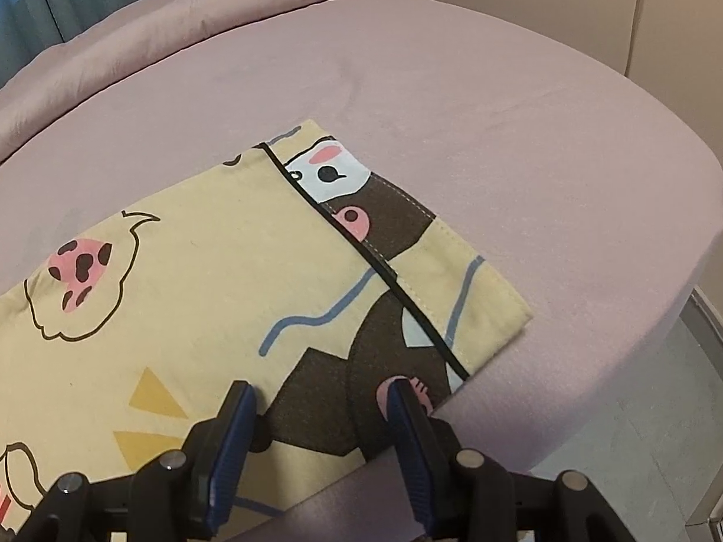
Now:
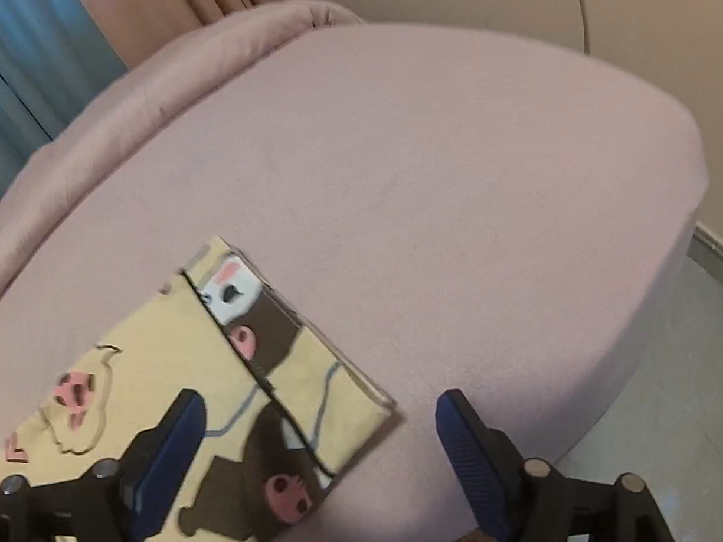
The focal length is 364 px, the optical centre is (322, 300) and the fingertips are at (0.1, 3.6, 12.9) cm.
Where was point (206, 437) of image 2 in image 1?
[296, 324]
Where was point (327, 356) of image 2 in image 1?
[468, 250]
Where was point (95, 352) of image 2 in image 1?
[118, 219]
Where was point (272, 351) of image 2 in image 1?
[393, 236]
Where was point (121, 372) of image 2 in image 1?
[155, 244]
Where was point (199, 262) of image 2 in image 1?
[285, 140]
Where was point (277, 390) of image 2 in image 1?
[401, 278]
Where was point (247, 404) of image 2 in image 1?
[357, 291]
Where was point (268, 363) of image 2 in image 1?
[388, 248]
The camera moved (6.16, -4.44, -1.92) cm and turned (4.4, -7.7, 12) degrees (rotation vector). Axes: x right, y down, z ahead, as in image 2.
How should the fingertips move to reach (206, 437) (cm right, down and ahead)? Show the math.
Same point in image 1: (296, 324)
Lens distortion: large, but it mostly cancels out here
Without the rotation = (296, 324) rotated by (-4.4, 7.7, -12) degrees = (353, 352)
Shift in x = 353 - 206 = 147 px
Pixels from centre = 353 - 322 = 31 px
Depth = (focal length * move right - pixels from centre * move ahead) / shift = (364 * 6.16 - 31 * (-1.92)) / 147 = (2242.24 - (-59.52)) / 147 = 2301.76 / 147 = 15.7 cm
Right of the camera ≈ -5.4 cm
Down from the camera ≈ 6.5 cm
From the fingertips = (right, down, depth) - fingertips = (-5.4, 6.5, 15.7) - (0.1, 3.6, 12.9) = (-5.5, 2.9, 2.8) cm
Between the fingers? no
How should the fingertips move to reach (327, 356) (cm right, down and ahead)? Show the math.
Same point in image 1: (468, 250)
Lens distortion: small
Without the rotation = (468, 250) rotated by (-4.4, 7.7, -12) degrees = (514, 240)
Shift in x = 514 - 327 = 187 px
Pixels from centre = 514 - 322 = 192 px
Depth = (focal length * move right - pixels from centre * move ahead) / shift = (364 * 6.16 - 192 * (-1.92)) / 187 = (2242.24 - (-368.64)) / 187 = 2610.88 / 187 = 14.0 cm
Right of the camera = (x - centre x) * depth / focal length = (327 - 322) * 14.0 / 364 = 0.2 cm
Down from the camera = (y - centre y) * depth / focal length = (356 - 300) * 14.0 / 364 = 2.2 cm
From the fingertips = (right, down, depth) - fingertips = (0.2, 2.2, 14.0) - (0.1, 3.6, 12.9) = (0.1, -1.4, 1.1) cm
Between the fingers? maybe
